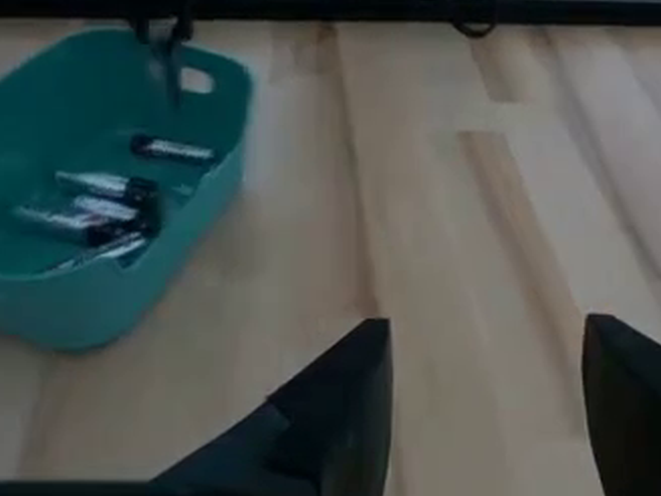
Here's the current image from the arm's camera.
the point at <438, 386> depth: 27 cm
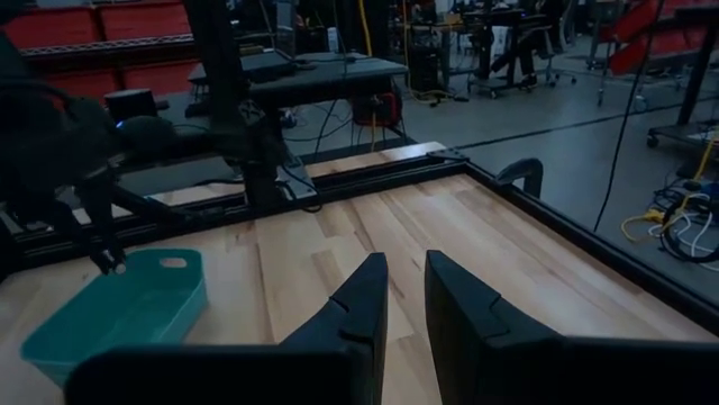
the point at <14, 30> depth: 187 cm
